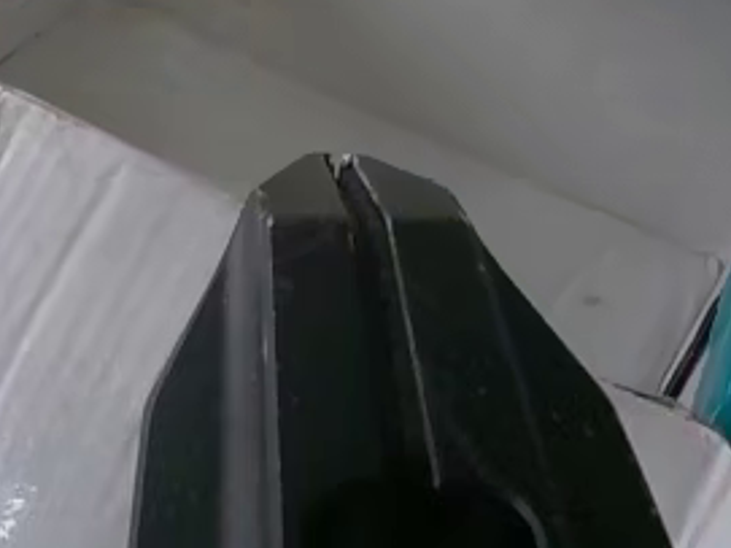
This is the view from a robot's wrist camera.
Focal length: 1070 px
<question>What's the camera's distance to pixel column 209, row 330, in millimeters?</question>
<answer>about 71 mm</answer>
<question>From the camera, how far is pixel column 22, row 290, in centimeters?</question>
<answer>about 14.4 cm</answer>
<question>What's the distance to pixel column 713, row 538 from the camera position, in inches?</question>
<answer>about 4.8 in</answer>
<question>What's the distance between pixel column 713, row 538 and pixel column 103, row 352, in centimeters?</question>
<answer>about 7.5 cm</answer>
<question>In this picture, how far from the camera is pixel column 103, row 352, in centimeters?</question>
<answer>about 13.8 cm</answer>
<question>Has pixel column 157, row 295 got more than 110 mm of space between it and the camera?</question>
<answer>yes</answer>
